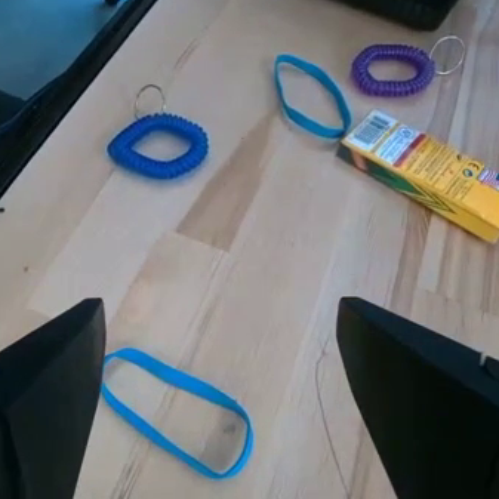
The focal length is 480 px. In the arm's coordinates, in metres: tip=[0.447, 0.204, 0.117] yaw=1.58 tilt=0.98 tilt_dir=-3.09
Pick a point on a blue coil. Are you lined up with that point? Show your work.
Blue coil: at (168, 123)
Going straight down, the gripper lands at: (227, 436)
Gap right in the picture ≈ -0.029 m
Gap up in the picture ≈ 0.175 m
Picture right, in the arm's axes = (cos(yaw), sin(yaw)) = (cos(1.58), sin(1.58)) = (-0.009, 1.000)
Picture up, in the arm's axes = (-sin(yaw), cos(yaw)) = (-1.000, -0.009)
Move = gap right × picture right + gap up × picture up = -0.029 × (-0.009, 1.000) + 0.175 × (-1.000, -0.009) = (-0.175, -0.031) m
Goal = tip + move = (0.447, 0.204) + (-0.175, -0.031) = (0.272, 0.173) m
Length of the move = √((-0.175)² + (-0.031)²) = 0.178 m
Lined up (within 0.02 m)? 0.178 ≥ 0.02, so no
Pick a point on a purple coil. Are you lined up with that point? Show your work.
Purple coil: at (410, 55)
Going straight down, the gripper lands at: (227, 436)
Gap right in the picture ≈ 0.133 m
Gap up in the picture ≈ 0.237 m
Picture right, in the arm's axes = (cos(yaw), sin(yaw)) = (cos(1.58), sin(1.58)) = (-0.009, 1.000)
Picture up, in the arm's axes = (-sin(yaw), cos(yaw)) = (-1.000, -0.009)
Move = gap right × picture right + gap up × picture up = 0.133 × (-0.009, 1.000) + 0.237 × (-1.000, -0.009) = (-0.238, 0.131) m
Goal = tip + move = (0.447, 0.204) + (-0.238, 0.131) = (0.209, 0.335) m
Length of the move = √((-0.238)² + 0.131²) = 0.272 m
Lined up (within 0.02 m)? 0.272 ≥ 0.02, so no
